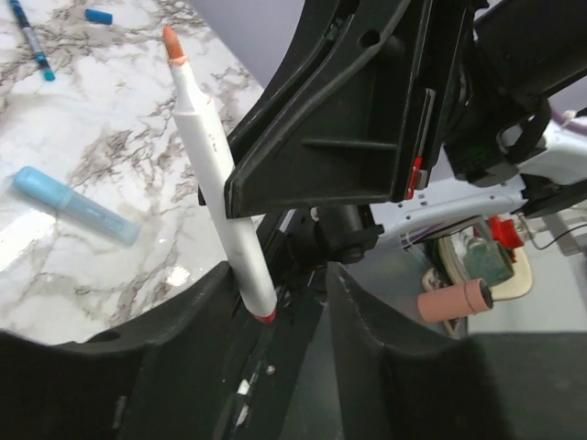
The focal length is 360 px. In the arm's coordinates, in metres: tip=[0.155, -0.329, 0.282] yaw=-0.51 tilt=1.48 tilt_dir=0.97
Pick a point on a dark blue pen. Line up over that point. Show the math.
Dark blue pen: at (38, 50)
Going straight down, the gripper lands at: (83, 364)
Gap right in the image ≈ -0.139 m
Gap up in the image ≈ 0.299 m
Image right, in the arm's axes = (cos(yaw), sin(yaw)) = (cos(-0.51), sin(-0.51)) = (0.873, -0.488)
Image up, in the arm's axes = (-sin(yaw), cos(yaw)) = (0.488, 0.873)
Move = gap right × image right + gap up × image up = -0.139 × (0.873, -0.488) + 0.299 × (0.488, 0.873) = (0.025, 0.329) m
New position = tip + move = (0.155, -0.329) + (0.025, 0.329) = (0.180, 0.000) m
Distance to move = √(0.025² + 0.329²) = 0.330 m
Lined up before the move (within 0.02 m)? 0.330 ≥ 0.02, so no
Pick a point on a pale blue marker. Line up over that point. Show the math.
Pale blue marker: at (35, 183)
Going straight down, the gripper lands at: (83, 364)
Gap right in the image ≈ -0.089 m
Gap up in the image ≈ 0.140 m
Image right, in the arm's axes = (cos(yaw), sin(yaw)) = (cos(-0.51), sin(-0.51)) = (0.873, -0.488)
Image up, in the arm's axes = (-sin(yaw), cos(yaw)) = (0.488, 0.873)
Move = gap right × image right + gap up × image up = -0.089 × (0.873, -0.488) + 0.140 × (0.488, 0.873) = (-0.009, 0.166) m
New position = tip + move = (0.155, -0.329) + (-0.009, 0.166) = (0.146, -0.163) m
Distance to move = √((-0.009)² + 0.166²) = 0.166 m
Lined up before the move (within 0.02 m)? 0.166 ≥ 0.02, so no
